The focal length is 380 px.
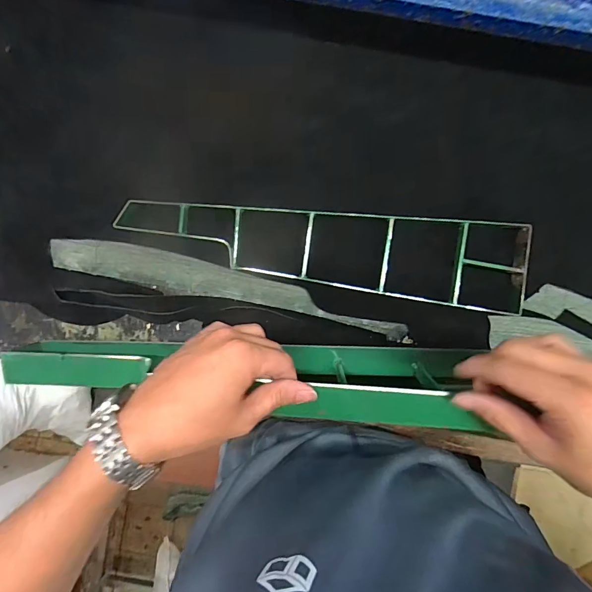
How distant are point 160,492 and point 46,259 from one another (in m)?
1.397

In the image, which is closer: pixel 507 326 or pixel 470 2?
pixel 470 2

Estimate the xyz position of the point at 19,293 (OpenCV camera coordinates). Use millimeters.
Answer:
(-356, -4, 492)

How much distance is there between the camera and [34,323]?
20.59 inches

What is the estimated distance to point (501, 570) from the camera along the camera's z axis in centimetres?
22.7

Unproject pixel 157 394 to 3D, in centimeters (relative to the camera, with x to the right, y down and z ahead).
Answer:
(-9.4, 6.7, 26.0)

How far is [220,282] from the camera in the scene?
1.604 ft

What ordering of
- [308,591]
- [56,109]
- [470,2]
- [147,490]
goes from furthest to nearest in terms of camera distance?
[147,490], [56,109], [470,2], [308,591]

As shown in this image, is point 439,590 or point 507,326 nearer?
point 439,590

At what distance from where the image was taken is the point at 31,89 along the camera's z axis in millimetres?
482

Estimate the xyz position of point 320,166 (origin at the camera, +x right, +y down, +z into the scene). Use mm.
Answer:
(31, -165, 487)

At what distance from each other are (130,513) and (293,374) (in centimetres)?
161.8

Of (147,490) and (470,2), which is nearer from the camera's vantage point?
(470,2)

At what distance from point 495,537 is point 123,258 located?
1.581 feet

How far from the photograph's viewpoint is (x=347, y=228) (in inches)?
18.17

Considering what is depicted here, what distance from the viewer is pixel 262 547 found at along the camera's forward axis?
22.4 cm

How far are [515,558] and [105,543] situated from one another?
171.3 cm

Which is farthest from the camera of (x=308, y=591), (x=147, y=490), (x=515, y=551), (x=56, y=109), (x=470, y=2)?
(x=147, y=490)

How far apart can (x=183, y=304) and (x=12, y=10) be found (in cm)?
42.6

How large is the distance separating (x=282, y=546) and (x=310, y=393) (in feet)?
0.361

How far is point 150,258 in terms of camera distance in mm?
498

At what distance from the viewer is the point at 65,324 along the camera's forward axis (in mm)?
518

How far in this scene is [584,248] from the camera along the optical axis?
47.8cm
